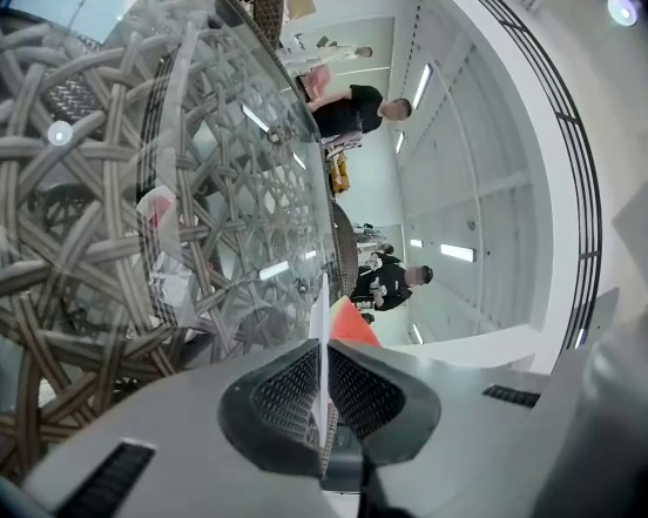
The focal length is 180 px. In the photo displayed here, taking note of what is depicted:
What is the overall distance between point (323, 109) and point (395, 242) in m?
5.249

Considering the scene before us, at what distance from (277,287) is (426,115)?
4452 mm

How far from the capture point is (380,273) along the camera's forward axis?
170.9cm

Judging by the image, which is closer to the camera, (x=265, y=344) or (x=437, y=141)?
(x=265, y=344)

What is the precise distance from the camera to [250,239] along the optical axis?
0.467 feet

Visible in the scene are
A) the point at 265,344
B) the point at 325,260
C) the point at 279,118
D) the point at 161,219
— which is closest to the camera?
the point at 161,219

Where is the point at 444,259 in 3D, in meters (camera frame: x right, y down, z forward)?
(2.624, 0.012, 3.464)

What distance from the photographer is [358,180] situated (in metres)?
5.367

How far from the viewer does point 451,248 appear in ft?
8.400

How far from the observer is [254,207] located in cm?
15.0

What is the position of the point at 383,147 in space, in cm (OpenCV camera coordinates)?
(189.2, -352.7, 491.6)

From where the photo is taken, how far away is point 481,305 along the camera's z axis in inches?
85.07

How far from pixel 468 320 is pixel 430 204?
8.770ft

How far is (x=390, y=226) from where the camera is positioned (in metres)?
5.727

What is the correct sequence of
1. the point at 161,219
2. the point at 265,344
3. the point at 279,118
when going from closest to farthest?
1. the point at 161,219
2. the point at 265,344
3. the point at 279,118

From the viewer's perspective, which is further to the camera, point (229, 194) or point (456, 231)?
point (456, 231)

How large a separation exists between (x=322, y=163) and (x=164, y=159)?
38.1cm

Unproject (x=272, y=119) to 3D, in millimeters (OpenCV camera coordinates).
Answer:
(-65, -179, 186)

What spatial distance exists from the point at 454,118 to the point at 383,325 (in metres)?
5.808

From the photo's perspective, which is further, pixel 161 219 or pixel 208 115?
pixel 208 115

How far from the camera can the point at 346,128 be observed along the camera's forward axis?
133.6 centimetres

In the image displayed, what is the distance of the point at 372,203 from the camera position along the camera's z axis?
5.534 meters

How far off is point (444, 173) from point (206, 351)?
403.2cm
